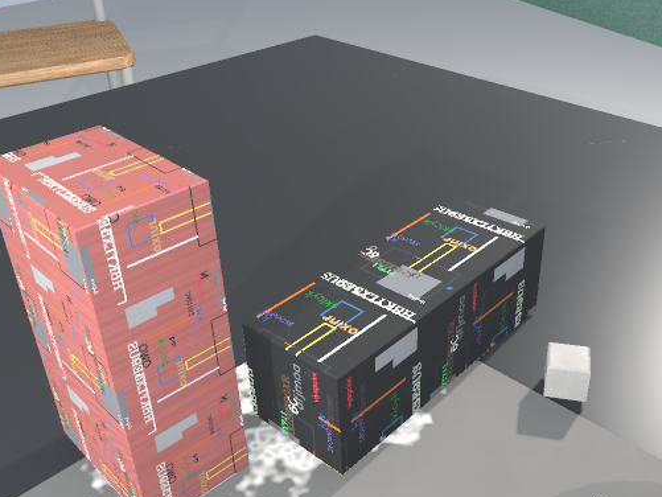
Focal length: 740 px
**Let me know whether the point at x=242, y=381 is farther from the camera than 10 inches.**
Yes

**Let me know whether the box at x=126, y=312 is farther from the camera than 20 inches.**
No

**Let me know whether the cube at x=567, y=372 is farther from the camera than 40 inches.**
No

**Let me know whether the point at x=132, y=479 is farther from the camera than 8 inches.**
Yes

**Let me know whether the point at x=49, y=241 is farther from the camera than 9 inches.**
Yes

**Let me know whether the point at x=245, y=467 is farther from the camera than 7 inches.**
Yes

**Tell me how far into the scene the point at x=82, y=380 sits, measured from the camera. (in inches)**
Its depth is about 14.3 inches.

